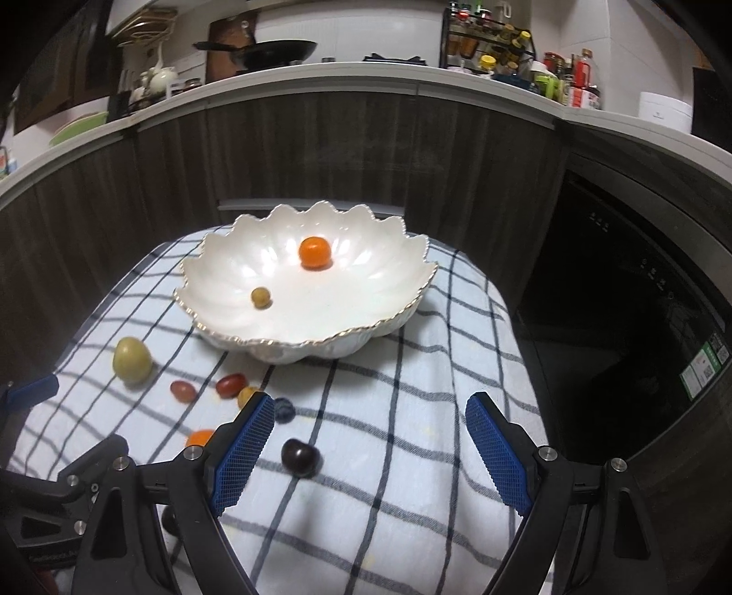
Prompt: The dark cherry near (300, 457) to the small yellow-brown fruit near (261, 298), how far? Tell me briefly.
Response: Best guess: 18.7 centimetres.

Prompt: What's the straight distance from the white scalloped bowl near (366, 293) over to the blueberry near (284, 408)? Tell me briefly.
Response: Close to 17.4 centimetres.

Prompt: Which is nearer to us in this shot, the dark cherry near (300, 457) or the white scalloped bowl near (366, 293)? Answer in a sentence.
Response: The dark cherry is closer to the camera.

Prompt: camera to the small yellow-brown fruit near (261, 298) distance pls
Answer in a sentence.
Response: I'd estimate 29.9 centimetres.

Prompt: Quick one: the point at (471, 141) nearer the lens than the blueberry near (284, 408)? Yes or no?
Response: no

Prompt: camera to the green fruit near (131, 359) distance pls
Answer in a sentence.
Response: It's roughly 19.8 centimetres from the lens.

